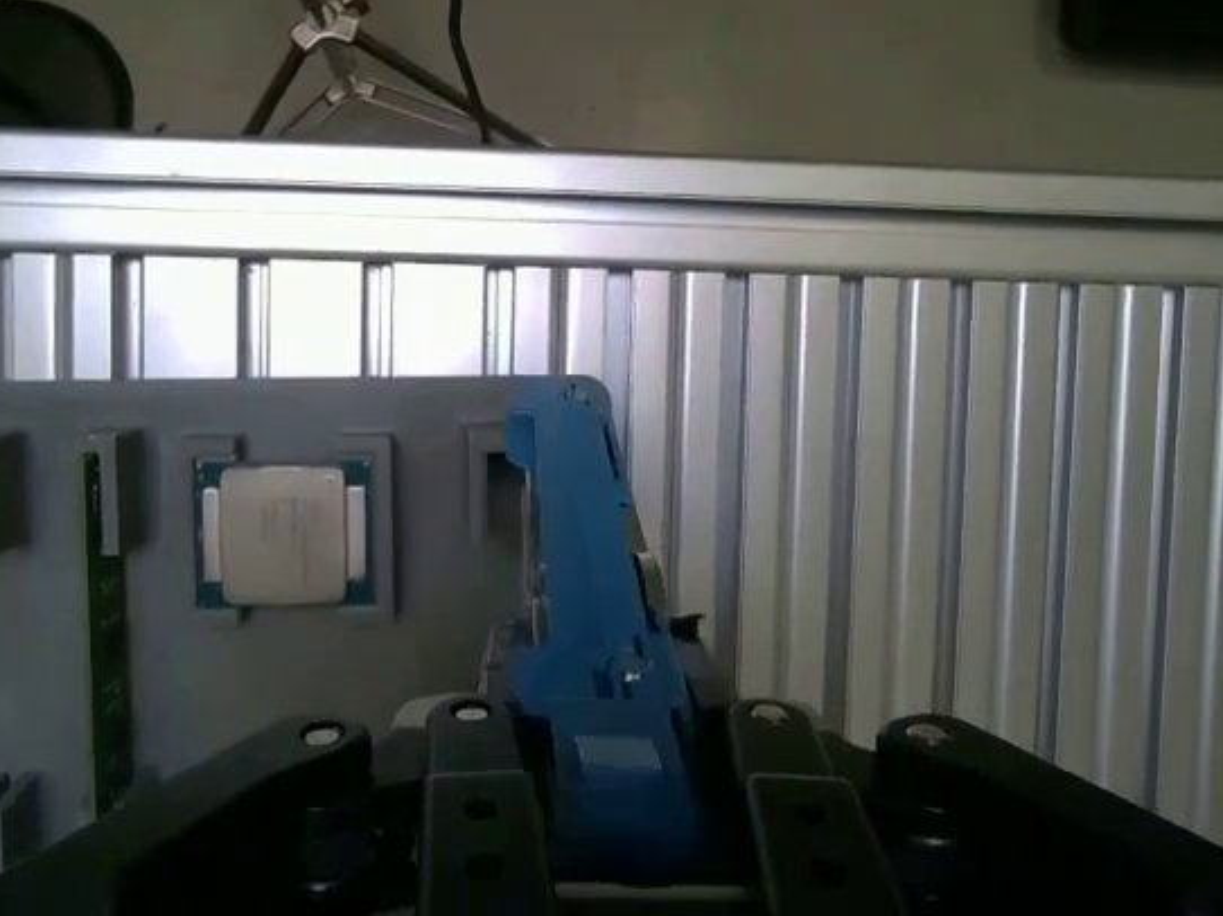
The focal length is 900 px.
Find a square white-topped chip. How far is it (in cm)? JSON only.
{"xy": [280, 511], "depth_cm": 26.9}
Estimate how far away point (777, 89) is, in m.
1.089
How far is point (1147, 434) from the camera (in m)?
0.316
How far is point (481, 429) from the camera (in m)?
0.282
